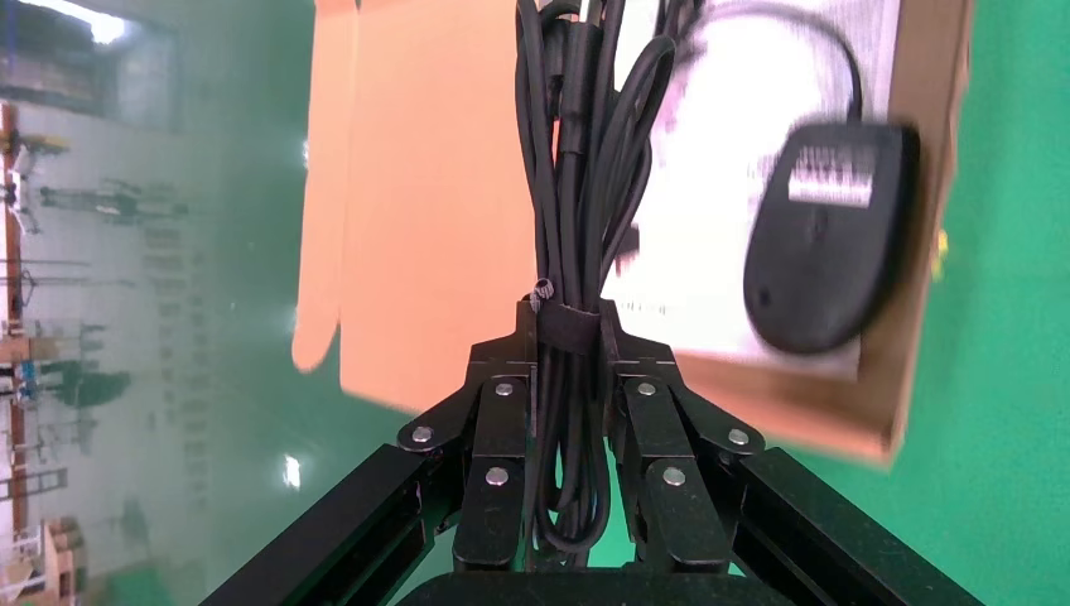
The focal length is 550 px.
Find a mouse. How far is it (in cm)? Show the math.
Location: (827, 241)
Opposite edges: (797, 354), (857, 122)
Size in pixels = sqrt((857 - 797)**2 + (354 - 122)**2) = 240 px
Physical size ~ 10.3 cm
Depth = focal length * physical size / size in pixels = 550 * 10.3 / 240 = 23.6 cm
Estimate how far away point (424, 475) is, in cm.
10.0
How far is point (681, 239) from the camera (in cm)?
28.9
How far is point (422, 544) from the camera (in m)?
0.102
